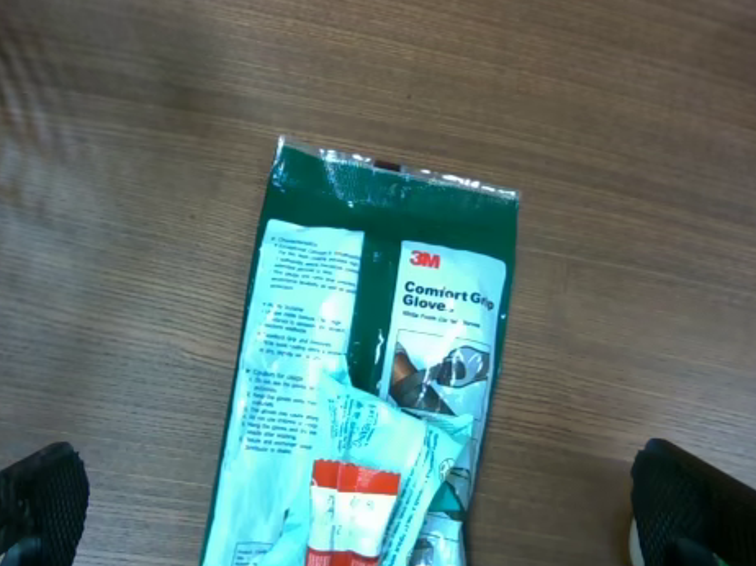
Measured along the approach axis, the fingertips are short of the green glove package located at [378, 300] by 17 centimetres.
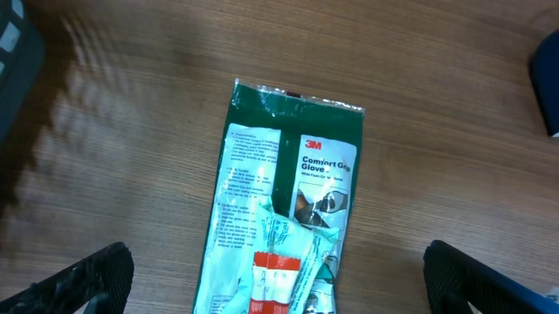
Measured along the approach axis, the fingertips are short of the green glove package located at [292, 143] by 18 centimetres.
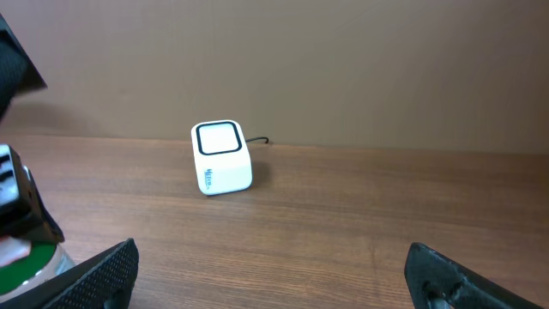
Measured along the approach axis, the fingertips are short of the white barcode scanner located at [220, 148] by 35 centimetres.
